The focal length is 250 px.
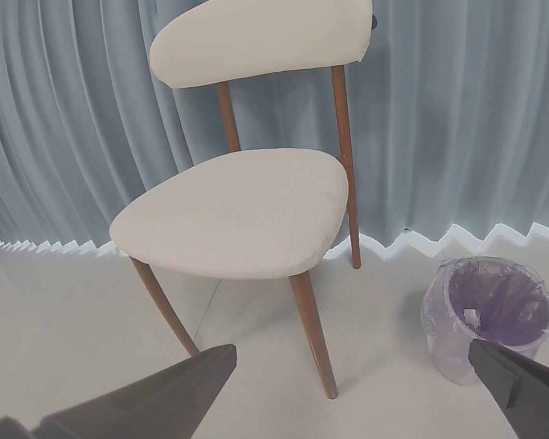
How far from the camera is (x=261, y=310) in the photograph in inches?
29.89

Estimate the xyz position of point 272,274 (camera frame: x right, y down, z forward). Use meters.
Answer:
(-0.003, 0.061, 0.283)

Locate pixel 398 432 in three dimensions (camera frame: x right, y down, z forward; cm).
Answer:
(22.4, 44.8, 37.5)

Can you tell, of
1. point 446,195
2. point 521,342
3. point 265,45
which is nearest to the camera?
point 521,342

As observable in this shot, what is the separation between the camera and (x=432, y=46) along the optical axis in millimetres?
480

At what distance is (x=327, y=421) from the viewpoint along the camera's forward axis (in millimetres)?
448

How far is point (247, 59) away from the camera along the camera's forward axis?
0.498 m

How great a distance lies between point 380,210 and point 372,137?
234 mm

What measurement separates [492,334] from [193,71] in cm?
90.8

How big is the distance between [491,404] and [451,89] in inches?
30.83

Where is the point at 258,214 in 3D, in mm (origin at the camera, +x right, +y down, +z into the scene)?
(-23, -7, 352)

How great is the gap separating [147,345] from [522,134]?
4.495ft

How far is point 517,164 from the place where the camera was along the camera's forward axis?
544 millimetres

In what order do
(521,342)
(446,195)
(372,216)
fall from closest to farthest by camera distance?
1. (521,342)
2. (446,195)
3. (372,216)

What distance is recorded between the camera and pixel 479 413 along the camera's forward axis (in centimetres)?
32.5

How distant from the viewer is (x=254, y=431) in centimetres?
47.3

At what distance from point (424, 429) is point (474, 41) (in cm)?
95.3

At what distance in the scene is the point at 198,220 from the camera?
37.0 centimetres

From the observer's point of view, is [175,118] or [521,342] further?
[175,118]

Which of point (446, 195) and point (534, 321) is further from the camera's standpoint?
point (446, 195)

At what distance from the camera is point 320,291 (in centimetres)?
76.5

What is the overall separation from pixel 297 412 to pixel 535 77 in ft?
3.608

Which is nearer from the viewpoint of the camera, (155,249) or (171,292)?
(155,249)
